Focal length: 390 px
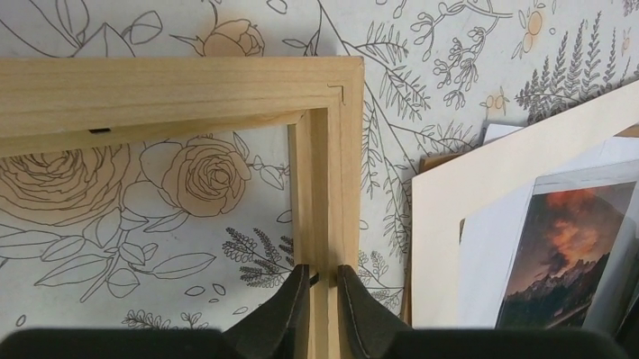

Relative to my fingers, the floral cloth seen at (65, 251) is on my left.
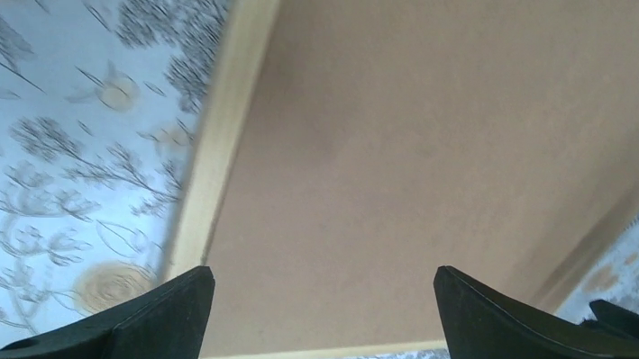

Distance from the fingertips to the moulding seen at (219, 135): 7.5 cm.
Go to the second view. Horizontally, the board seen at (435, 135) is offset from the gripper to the right.
